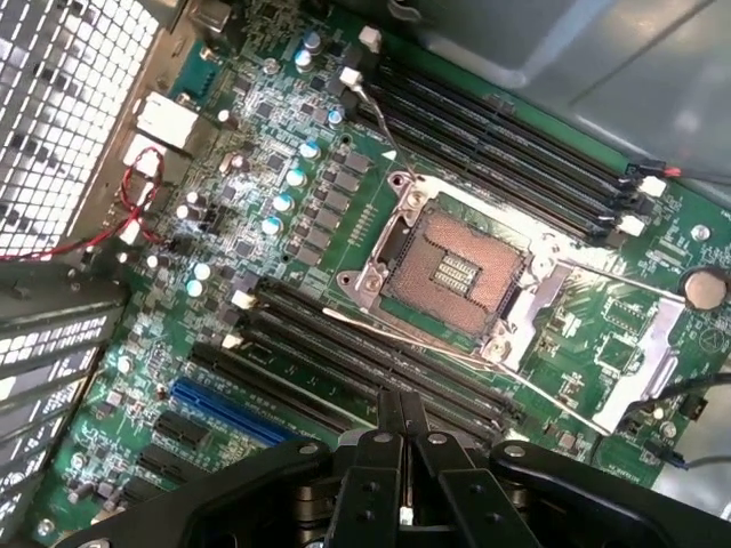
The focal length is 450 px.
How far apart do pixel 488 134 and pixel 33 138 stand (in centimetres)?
18.9

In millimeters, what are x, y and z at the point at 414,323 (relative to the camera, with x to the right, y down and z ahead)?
(25, 23, 229)

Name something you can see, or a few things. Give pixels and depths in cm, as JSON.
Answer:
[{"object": "bare CPU socket", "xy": [451, 267], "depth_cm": 22.8}]

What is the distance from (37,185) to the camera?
0.167 metres

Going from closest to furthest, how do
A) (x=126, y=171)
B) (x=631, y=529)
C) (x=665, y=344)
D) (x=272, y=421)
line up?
(x=631, y=529)
(x=665, y=344)
(x=126, y=171)
(x=272, y=421)

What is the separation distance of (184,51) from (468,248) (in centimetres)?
16.6

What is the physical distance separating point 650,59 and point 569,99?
5.2 centimetres

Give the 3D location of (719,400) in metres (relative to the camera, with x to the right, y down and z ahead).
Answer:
(0.179, 0.061, 0.224)

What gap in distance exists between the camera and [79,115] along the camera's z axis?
17.0 centimetres

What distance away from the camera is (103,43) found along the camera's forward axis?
0.536ft

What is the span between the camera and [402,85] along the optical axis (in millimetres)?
221

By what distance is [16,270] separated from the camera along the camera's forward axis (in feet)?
0.584

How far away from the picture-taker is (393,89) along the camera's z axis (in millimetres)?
220

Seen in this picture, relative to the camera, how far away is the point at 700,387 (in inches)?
7.87

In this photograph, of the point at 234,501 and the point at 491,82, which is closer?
the point at 234,501

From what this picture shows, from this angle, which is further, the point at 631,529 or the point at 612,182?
the point at 612,182

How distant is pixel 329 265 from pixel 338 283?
1.0 centimetres

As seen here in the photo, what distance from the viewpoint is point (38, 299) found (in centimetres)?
18.1
